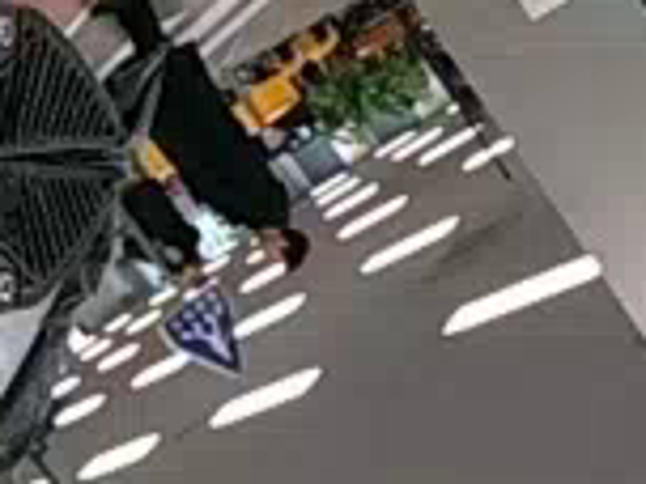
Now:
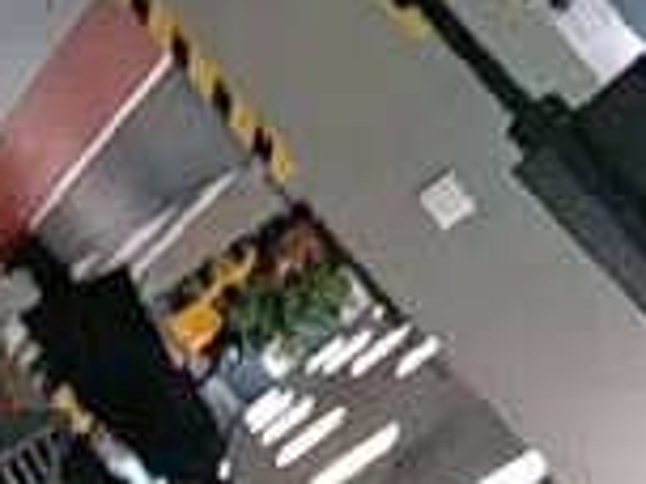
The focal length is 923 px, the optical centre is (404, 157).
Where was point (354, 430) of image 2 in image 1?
[415, 218]
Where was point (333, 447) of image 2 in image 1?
[393, 230]
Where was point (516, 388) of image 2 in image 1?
[584, 186]
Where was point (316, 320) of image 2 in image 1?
[391, 109]
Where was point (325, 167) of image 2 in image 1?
out of view
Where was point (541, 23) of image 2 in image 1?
out of view
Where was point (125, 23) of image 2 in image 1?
out of view
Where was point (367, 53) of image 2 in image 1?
out of view
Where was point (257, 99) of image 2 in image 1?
out of view
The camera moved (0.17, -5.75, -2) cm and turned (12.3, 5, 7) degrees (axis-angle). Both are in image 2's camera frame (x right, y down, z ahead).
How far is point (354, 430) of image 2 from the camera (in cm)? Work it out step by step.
Same point in image 1: (415, 218)
Lens distortion: small
Without the rotation = (415, 218) rotated by (-12.3, -5, -7) degrees = (353, 426)
Disparity in y = 426 - 430 = -4 px, too small to triangulate
Depth by eye ≈ 744.3 cm
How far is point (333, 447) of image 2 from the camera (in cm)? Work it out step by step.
Same point in image 1: (393, 230)
Lens distortion: small
Without the rotation = (393, 230) rotated by (-12.3, -5, -7) degrees = (332, 442)
Disparity in y = 442 - 447 = -5 px, too small to triangulate
Depth by eye ≈ 745.7 cm
